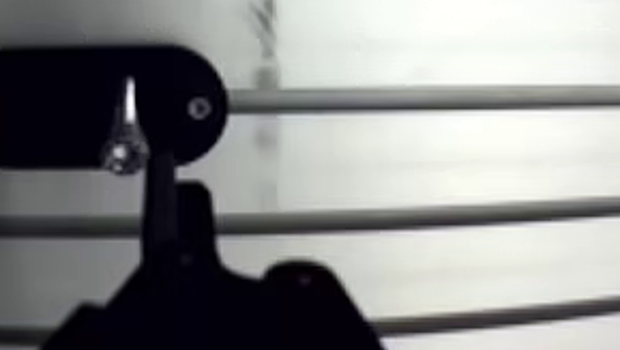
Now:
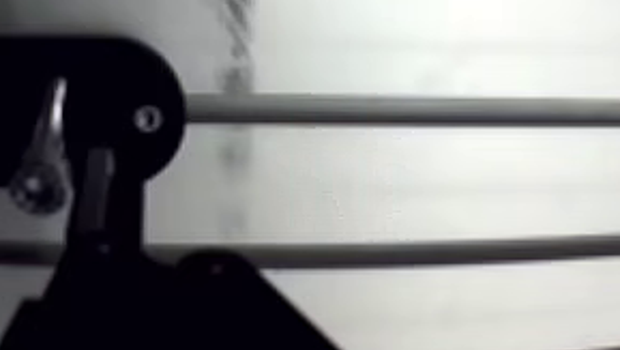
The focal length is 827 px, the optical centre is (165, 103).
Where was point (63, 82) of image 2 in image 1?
[132, 80]
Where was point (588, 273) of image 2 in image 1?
[562, 234]
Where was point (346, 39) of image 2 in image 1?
[353, 43]
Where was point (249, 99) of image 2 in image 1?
[277, 93]
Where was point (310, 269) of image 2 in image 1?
[331, 231]
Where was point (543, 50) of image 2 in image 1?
[512, 47]
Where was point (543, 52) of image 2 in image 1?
[512, 49]
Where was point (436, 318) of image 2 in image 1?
[436, 274]
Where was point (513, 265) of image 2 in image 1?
[498, 227]
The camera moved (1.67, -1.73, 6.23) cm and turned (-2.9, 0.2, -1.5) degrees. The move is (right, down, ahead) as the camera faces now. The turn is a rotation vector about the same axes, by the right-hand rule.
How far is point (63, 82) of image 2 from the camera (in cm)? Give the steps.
Same point in image 1: (132, 80)
Lens distortion: small
Corrected for the turn = (132, 80) rotated by (2.9, -0.2, 1.5) degrees = (130, 37)
Shift in x = 130 - 63 = 67 px
Pixels from centre = 130 - 165 = -35 px
Depth = (focal length * move right - pixels from centre * move ahead) / shift = (827 * 1.67 - (-35) * 6.23) / 67 = (1381.09 - (-218.05)) / 67 = 1599.14 / 67 = 23.9 cm
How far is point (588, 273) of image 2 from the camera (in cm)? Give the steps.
Same point in image 1: (562, 234)
Lens distortion: too large to triangulate
Estimated depth ≈ 26.7 cm
